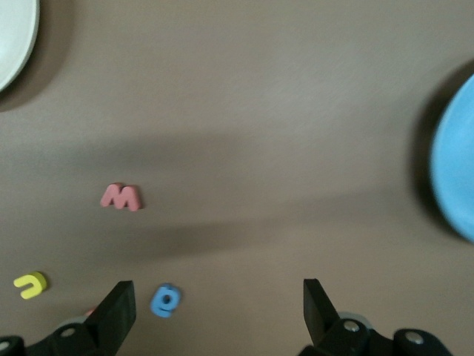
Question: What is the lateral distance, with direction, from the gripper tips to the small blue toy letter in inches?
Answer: Left: 2.6 inches

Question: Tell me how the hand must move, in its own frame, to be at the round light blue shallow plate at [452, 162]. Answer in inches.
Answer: Right: 8.6 inches, up: 2.4 inches, forward: 4.7 inches

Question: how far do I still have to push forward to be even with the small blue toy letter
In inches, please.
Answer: 5.1 inches

